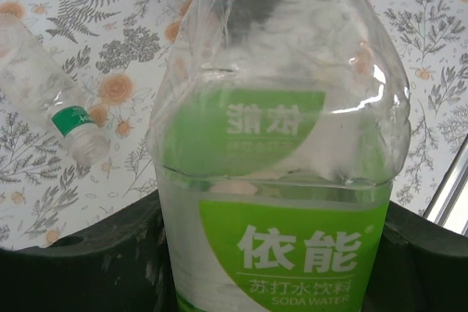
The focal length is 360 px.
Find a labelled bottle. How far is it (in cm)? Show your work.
Position in the image: (31, 80)
Edges: (19, 111), (63, 71)
Span in the image = √((63 - 19)² + (111 - 71)²) = 59 px
Real span ≈ 6.5 cm
Distance from the camera = focal length · real span / span in the image = 360 · 6.5 / 59 = 39.7 cm
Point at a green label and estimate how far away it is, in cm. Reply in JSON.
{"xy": [69, 118], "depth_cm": 37.8}
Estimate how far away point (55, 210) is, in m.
0.397
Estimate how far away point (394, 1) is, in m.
0.489
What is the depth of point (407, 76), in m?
0.451
